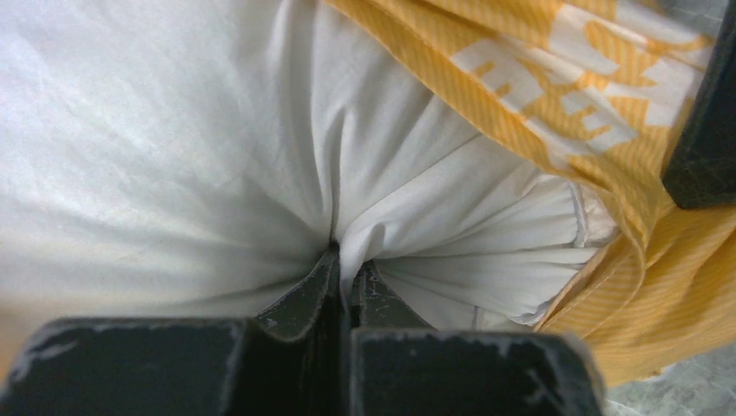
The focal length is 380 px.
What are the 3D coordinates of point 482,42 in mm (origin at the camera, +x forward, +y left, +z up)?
(104, -32, 47)

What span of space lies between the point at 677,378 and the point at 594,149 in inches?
7.09

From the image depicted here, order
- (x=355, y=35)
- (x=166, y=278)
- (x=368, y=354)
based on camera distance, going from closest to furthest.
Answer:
(x=368, y=354), (x=355, y=35), (x=166, y=278)

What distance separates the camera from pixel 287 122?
11.0 centimetres

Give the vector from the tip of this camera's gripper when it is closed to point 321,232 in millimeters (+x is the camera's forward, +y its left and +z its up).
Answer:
(-21, 9, 10)

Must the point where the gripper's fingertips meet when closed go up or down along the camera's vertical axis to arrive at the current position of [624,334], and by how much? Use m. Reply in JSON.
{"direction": "down", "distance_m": 0.030}

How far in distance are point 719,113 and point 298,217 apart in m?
0.12

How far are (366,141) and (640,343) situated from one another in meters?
0.13

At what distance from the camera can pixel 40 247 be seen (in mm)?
122

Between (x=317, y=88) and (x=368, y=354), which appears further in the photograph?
(x=317, y=88)

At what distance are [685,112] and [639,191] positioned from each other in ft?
0.08

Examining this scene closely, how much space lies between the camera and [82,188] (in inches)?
4.55

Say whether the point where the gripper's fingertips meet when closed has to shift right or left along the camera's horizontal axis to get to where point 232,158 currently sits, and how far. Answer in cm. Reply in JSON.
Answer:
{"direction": "left", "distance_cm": 3.4}

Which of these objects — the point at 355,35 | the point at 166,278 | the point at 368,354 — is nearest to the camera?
the point at 368,354

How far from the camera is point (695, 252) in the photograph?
125 millimetres

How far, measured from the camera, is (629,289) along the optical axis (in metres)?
0.13

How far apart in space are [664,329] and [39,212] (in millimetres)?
221

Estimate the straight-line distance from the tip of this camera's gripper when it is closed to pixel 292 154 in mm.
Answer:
52

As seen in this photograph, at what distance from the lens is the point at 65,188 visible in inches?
4.56

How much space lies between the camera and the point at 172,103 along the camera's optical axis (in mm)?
105

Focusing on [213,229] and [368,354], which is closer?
[368,354]

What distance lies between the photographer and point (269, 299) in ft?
0.44

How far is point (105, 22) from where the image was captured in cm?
10.1

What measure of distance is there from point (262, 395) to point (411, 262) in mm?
99

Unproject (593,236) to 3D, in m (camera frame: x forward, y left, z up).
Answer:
(0.126, -0.076, -0.009)

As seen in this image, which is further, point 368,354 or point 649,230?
point 649,230

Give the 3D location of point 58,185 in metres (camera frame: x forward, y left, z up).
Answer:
(0.116, 0.096, 0.008)
